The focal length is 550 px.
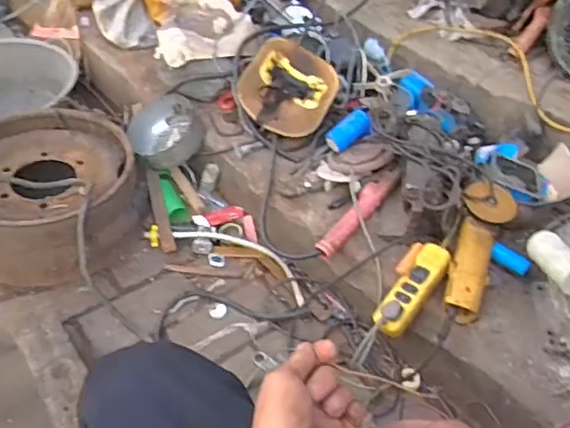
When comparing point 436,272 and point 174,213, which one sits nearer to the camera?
point 436,272

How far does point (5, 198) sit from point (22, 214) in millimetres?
78

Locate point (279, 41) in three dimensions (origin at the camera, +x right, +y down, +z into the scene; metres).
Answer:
(-0.012, -0.422, 1.344)

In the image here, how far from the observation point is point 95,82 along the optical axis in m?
1.719

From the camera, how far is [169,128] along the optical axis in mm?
1445

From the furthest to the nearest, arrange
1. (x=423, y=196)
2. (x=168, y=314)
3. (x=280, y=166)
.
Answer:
(x=280, y=166), (x=168, y=314), (x=423, y=196)

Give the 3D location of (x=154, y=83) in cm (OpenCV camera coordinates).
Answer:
(-36.6, -36.6, 155.5)

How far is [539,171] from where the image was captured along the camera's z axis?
123.6 cm

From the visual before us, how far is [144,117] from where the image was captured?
57.32 inches

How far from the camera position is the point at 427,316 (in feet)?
3.372

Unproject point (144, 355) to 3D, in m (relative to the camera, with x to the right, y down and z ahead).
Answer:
(-0.125, 0.127, 0.498)

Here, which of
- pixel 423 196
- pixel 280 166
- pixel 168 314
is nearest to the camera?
pixel 423 196

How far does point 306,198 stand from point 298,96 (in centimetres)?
28.2

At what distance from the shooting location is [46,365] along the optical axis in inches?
38.59

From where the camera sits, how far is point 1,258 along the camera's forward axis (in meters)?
1.153

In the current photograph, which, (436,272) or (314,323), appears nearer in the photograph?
(436,272)

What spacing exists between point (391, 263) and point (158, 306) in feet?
1.602

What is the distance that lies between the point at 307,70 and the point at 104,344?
79.0 cm

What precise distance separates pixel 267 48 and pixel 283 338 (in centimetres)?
68.9

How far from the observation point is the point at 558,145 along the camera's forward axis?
4.005 feet

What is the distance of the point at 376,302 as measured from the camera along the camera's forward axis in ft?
3.582

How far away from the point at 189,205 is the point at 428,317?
61.7 centimetres

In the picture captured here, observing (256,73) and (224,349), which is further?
(256,73)
